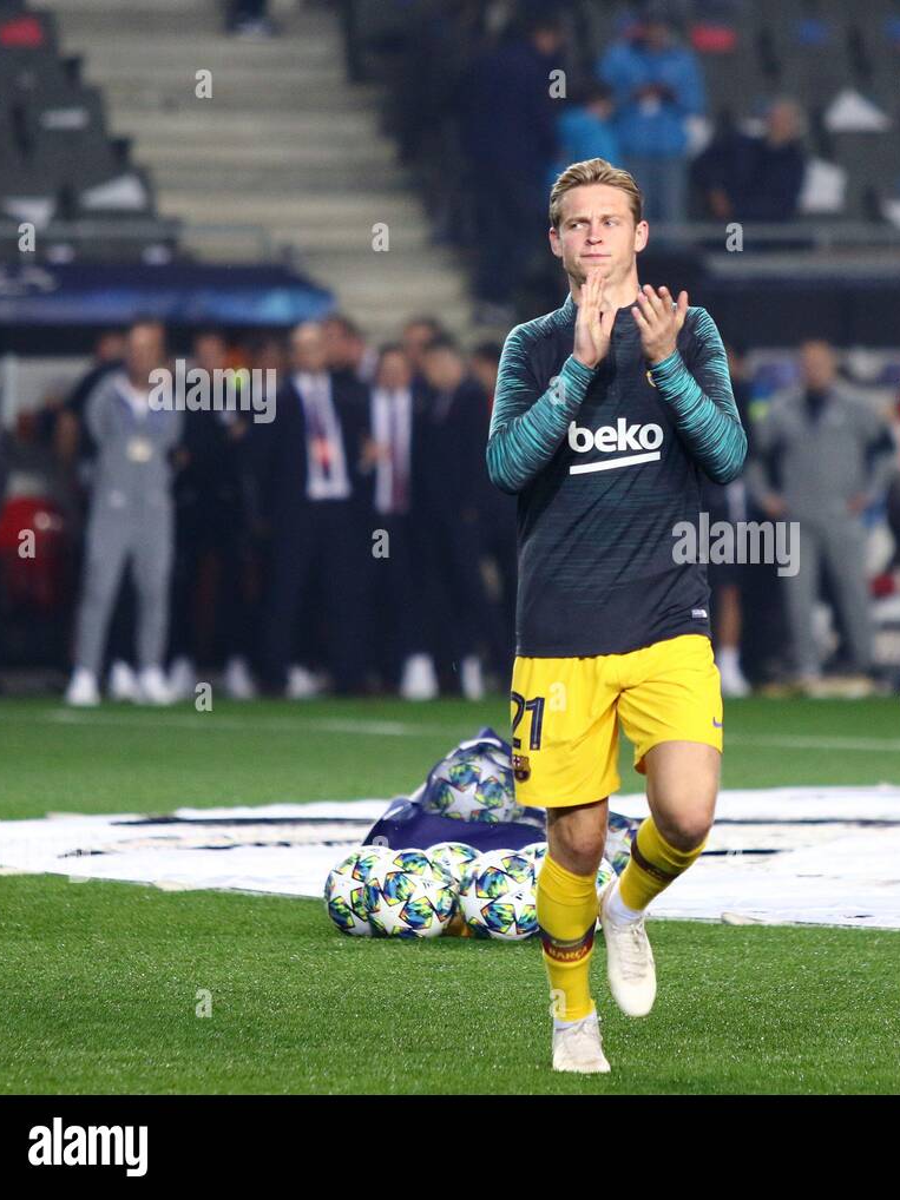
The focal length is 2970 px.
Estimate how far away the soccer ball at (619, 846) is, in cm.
932.0
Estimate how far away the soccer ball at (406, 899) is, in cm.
878.9
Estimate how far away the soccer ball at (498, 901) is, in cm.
877.3
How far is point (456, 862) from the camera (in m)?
8.90
